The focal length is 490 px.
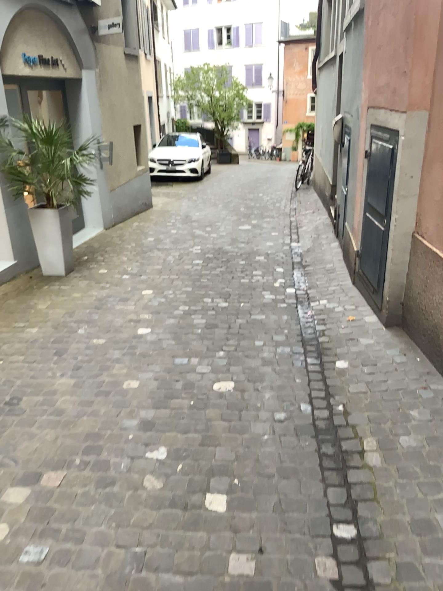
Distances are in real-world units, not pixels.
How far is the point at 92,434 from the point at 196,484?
2.12ft

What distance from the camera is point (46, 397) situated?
2.80 m

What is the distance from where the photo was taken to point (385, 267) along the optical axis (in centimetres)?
344

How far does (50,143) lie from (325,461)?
3.86 metres

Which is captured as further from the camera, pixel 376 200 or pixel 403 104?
pixel 376 200

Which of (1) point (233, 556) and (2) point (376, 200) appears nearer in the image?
(1) point (233, 556)

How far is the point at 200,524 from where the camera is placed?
192cm

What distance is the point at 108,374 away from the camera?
10.0 feet

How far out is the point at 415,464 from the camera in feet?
7.16

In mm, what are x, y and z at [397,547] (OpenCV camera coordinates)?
(640, 937, 1791)

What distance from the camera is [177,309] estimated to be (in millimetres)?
4090

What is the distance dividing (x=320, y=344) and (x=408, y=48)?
1.98m

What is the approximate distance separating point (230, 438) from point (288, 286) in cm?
235

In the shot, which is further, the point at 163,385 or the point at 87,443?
the point at 163,385

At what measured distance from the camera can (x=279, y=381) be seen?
2971mm

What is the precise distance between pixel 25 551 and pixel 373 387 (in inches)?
75.4

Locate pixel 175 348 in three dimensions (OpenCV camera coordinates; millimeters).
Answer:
(-313, 412, 3414)

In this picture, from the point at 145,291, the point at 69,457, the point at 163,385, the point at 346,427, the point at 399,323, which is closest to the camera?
the point at 69,457

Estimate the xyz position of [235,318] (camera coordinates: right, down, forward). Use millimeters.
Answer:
(117, 234, 3910)

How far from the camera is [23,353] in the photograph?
3.33 m

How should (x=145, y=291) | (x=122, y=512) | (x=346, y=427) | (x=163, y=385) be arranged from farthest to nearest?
(x=145, y=291) → (x=163, y=385) → (x=346, y=427) → (x=122, y=512)

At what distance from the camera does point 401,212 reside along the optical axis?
128 inches

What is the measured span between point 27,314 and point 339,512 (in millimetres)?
2965
